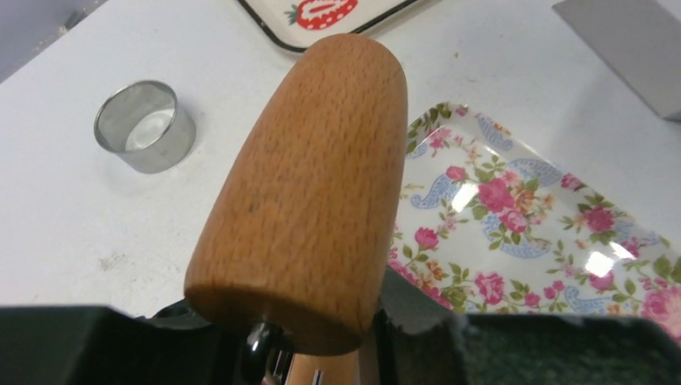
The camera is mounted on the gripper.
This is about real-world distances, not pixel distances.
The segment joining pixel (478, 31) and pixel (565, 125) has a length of 11.3 cm.
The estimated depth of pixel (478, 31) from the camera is 33.1 cm.
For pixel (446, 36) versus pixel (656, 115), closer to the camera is pixel (656, 115).
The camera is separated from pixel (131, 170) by 31.7 cm.
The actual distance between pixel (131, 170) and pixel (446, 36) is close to 29.5 cm.
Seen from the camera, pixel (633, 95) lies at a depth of 28.5 cm.
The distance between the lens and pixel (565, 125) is 28.2 cm.
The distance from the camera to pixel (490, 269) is 24.3 cm.
